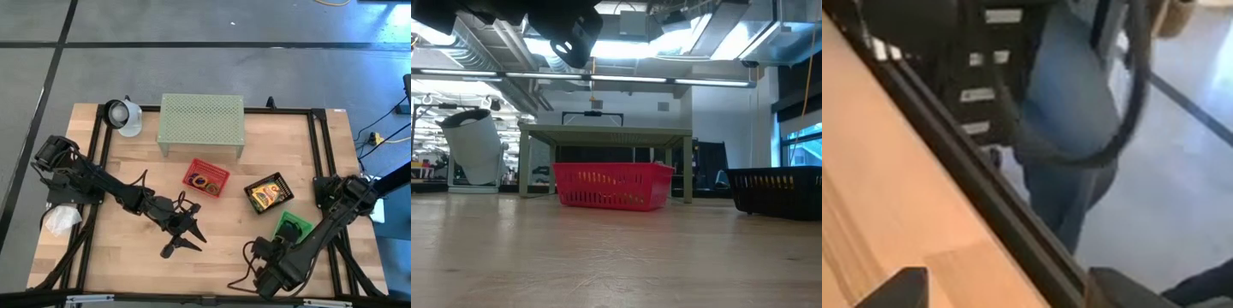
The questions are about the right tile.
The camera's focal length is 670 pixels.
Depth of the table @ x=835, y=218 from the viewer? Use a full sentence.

The table @ x=835, y=218 lies at roughly 33.9 cm from the camera.

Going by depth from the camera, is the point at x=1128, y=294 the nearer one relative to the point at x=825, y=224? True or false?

True.

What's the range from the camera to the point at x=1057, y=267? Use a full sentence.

The point at x=1057, y=267 appears at a camera distance of 34.9 cm.

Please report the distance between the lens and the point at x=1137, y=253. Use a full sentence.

The distance between the lens and the point at x=1137, y=253 is 167.5 cm.

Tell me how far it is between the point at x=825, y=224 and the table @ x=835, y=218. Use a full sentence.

In the real scene, the point at x=825, y=224 and the table @ x=835, y=218 are separated by 0.8 cm, point to point.

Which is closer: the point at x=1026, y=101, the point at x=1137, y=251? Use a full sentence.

Between the point at x=1026, y=101 and the point at x=1137, y=251, the one more in the foreground is the point at x=1026, y=101.

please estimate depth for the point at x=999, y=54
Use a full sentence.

The point at x=999, y=54 is at a depth of 68.0 cm.

